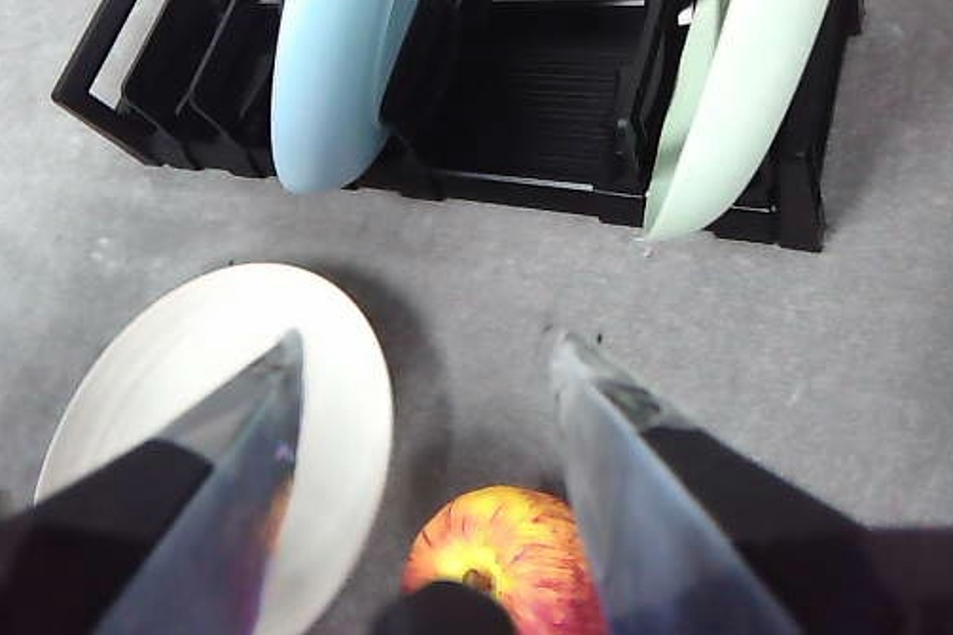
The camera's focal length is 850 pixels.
In camera coordinates, the apple has a depth of 282 millimeters.
With the gripper as reference, the apple sits to the right.
Measured in the wrist cam image, the apple's vertical distance from the end effector's aim line is 135 millimeters down.
